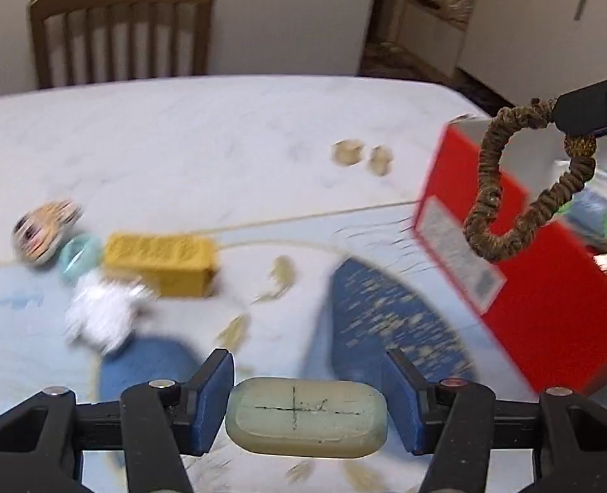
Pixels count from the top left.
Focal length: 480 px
Of the surface at (103, 316) and the surface at (231, 219), which lies nearer to the camera?
Answer:
surface at (103, 316)
Of the surface at (33, 183) and the surface at (42, 422), which lies nearer to the camera?
Answer:
surface at (42, 422)
Of the surface at (61, 168) and the surface at (103, 419), which lies nearer to the camera?
Answer:
surface at (103, 419)
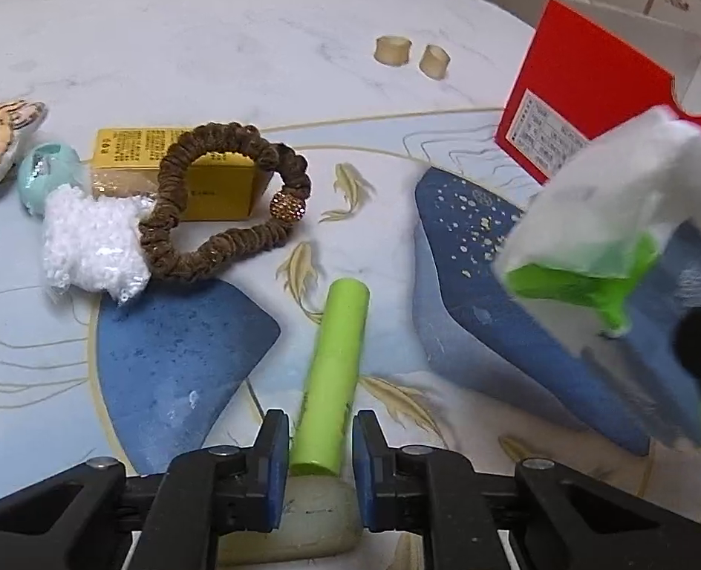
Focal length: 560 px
Of the surface at (263, 486) and the surface at (525, 354), which lies nearer to the camera?
Answer:
surface at (263, 486)
Of the surface at (432, 221) and the surface at (454, 398), which lies nearer to the camera?
Answer:
surface at (454, 398)
Of the surface at (342, 325) and the surface at (547, 276), which lies nearer to the camera?
Answer:
surface at (547, 276)
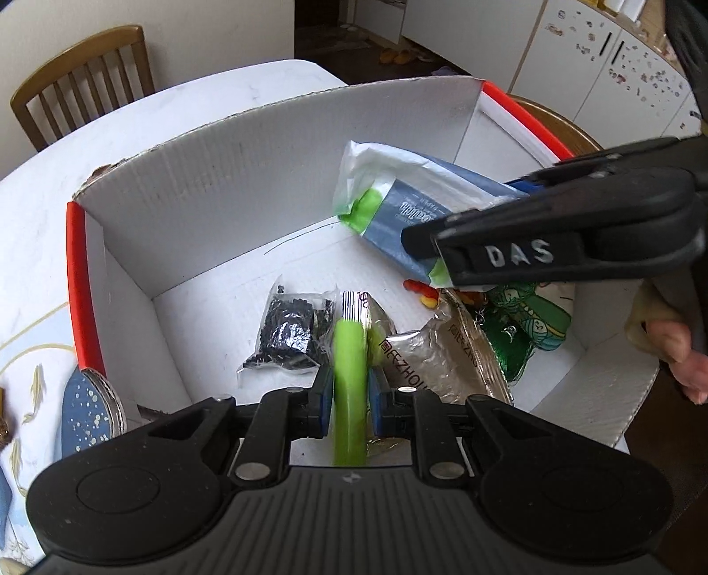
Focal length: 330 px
Of the surface at (291, 205) and the surface at (428, 22), which lies nearer to the camera?
Answer:
surface at (291, 205)
Of the surface at (201, 269) and the surface at (125, 217), which lies nearer to the camera?
Answer:
surface at (125, 217)
Of the surface at (508, 189) and the surface at (529, 333), which lies nearer to the camera?
Answer:
surface at (508, 189)
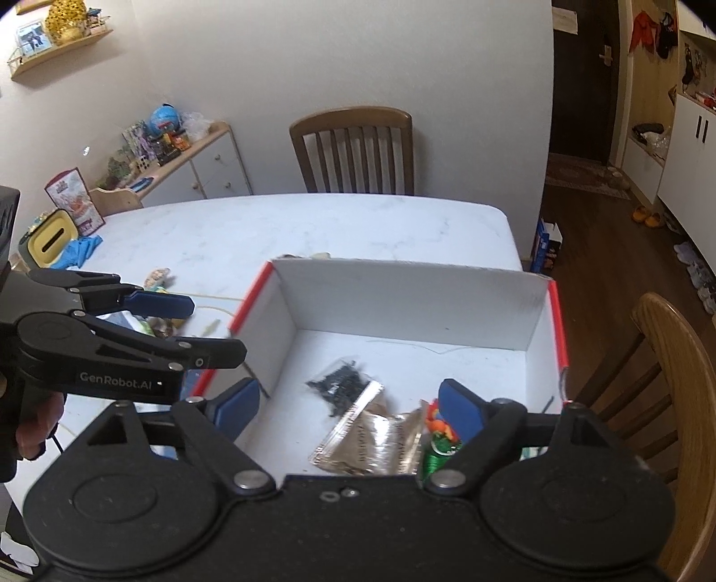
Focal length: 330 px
Of the surface at (245, 318) and the surface at (248, 224), which lies nearer to the camera?
Answer:
surface at (245, 318)
Of the surface at (581, 115) and the surface at (439, 140), which lies nearer to the camera?
Answer:
surface at (439, 140)
Of the surface at (561, 62) and the surface at (554, 257), which lies nearer to the camera?
Answer:
surface at (554, 257)
